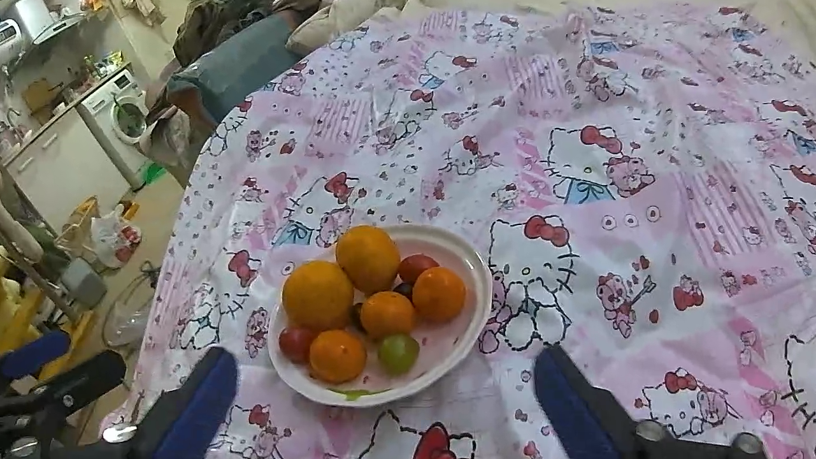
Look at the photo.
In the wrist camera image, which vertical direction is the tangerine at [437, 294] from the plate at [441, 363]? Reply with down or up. up
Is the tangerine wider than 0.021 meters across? yes
